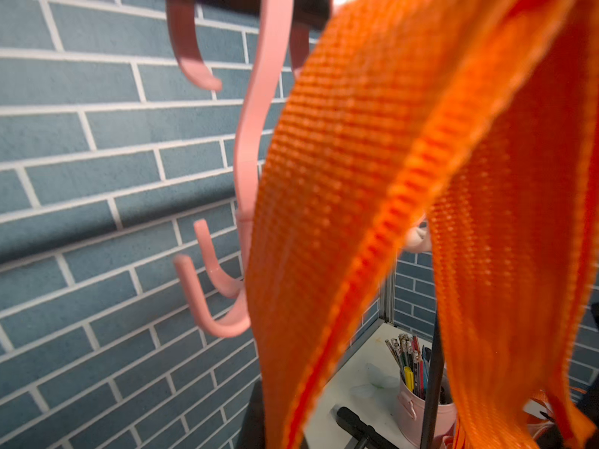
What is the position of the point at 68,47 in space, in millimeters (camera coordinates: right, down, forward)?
(-217, -156, 221)

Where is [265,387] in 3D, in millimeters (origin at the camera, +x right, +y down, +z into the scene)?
(-10, 43, 68)

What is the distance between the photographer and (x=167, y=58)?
28.3 centimetres

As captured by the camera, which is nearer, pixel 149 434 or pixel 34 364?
pixel 34 364

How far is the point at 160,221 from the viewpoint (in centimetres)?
30.2

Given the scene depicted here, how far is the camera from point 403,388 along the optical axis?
1.530 feet

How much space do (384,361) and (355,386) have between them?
0.364ft

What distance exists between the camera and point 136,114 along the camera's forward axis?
26.7cm

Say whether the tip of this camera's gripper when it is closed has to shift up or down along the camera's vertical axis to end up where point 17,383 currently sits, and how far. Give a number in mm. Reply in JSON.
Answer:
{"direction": "down", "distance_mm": 98}

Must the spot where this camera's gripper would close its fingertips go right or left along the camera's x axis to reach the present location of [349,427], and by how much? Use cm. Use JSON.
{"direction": "right", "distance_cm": 10.8}

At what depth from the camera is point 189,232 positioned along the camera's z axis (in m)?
0.33

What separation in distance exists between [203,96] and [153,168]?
108mm

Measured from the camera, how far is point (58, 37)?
0.707 feet

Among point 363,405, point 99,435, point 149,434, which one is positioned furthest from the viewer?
point 363,405

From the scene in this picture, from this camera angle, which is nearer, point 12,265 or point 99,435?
point 12,265

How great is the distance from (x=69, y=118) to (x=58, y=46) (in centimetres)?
5.7

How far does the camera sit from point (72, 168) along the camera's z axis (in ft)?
0.76

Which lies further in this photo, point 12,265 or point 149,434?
point 149,434

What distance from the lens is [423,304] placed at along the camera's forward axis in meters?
0.75

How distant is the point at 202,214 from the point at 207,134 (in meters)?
0.10

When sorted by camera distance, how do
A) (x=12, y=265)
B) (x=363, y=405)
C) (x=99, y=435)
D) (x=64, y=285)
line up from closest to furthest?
(x=12, y=265)
(x=64, y=285)
(x=99, y=435)
(x=363, y=405)

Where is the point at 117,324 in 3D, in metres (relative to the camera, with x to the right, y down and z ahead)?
(-0.225, 0.115, 0.279)

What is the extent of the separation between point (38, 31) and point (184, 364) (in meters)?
0.39

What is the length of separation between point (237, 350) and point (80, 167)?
1.115 feet

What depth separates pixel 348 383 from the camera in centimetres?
59.2

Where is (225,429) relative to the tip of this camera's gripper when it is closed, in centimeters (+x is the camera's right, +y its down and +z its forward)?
(-12.3, 29.2, 33.2)

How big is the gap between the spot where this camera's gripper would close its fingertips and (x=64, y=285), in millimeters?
282
